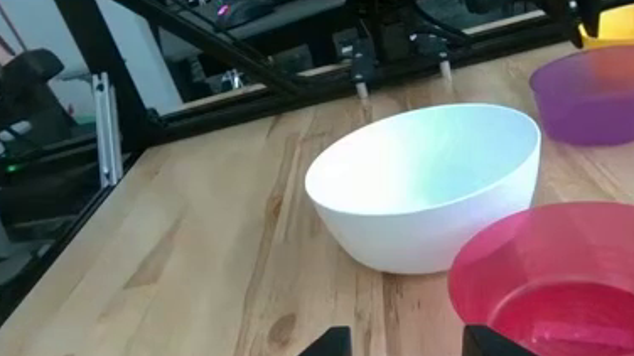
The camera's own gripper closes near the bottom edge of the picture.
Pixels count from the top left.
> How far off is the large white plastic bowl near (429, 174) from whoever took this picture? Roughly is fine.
43 cm
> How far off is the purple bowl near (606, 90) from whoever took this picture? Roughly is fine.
43 cm
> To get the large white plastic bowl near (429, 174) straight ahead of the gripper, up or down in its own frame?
Down
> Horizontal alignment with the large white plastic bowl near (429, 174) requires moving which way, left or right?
Right
